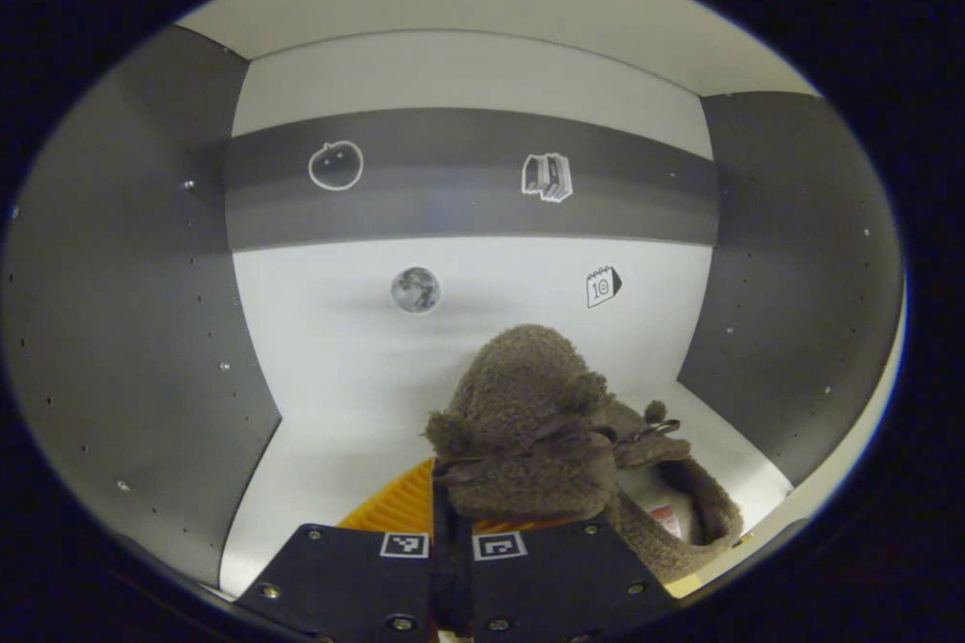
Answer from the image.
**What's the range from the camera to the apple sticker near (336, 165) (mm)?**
194 mm

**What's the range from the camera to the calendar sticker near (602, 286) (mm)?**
255 mm

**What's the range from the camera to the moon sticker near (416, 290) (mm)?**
236 mm

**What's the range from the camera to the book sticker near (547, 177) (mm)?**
215 mm

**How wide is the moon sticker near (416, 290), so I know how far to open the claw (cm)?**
3.9 cm

